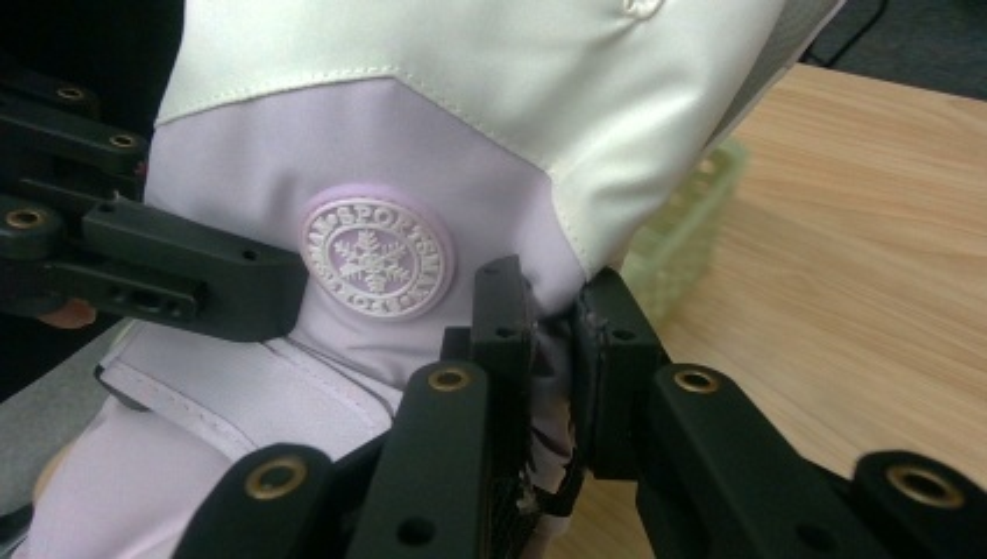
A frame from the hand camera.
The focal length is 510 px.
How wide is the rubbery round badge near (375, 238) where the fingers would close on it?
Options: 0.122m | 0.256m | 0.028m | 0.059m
0.028m
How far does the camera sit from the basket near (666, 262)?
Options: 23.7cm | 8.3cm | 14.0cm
23.7cm
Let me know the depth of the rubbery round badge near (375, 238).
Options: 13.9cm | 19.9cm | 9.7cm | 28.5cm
9.7cm
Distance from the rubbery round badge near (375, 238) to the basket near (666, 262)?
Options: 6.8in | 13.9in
6.8in
